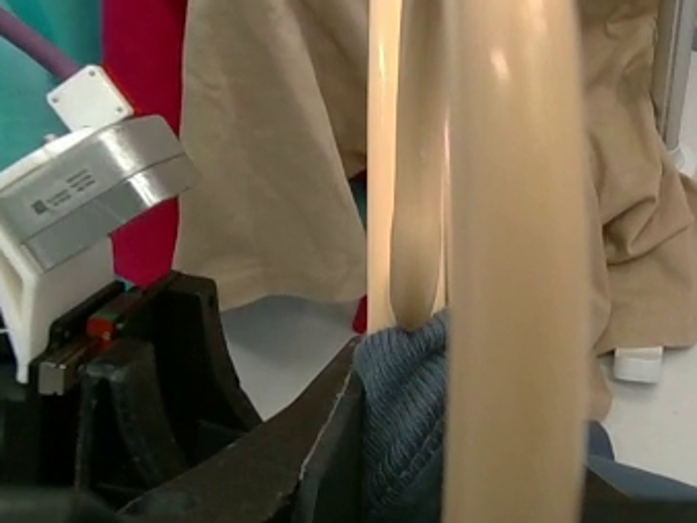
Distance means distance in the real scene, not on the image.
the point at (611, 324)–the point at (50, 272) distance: 37.4 cm
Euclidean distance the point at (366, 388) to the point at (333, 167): 28.9 cm
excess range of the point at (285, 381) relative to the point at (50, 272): 31.6 cm
